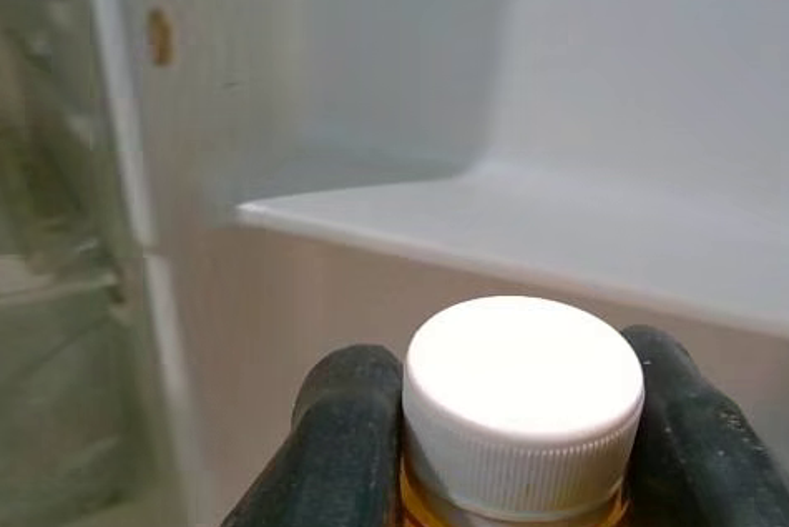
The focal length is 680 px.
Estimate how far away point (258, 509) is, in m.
0.062
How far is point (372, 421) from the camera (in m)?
0.072
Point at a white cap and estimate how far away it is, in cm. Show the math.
Location: (522, 388)
Opposite edges: (406, 419), (637, 419)
Apparent size = 637 - 406 = 231 px
True size ~ 2.5 cm
Depth = focal length * true size / apparent size = 680 * 2.5 / 231 = 7.4 cm
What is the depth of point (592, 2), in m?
0.232
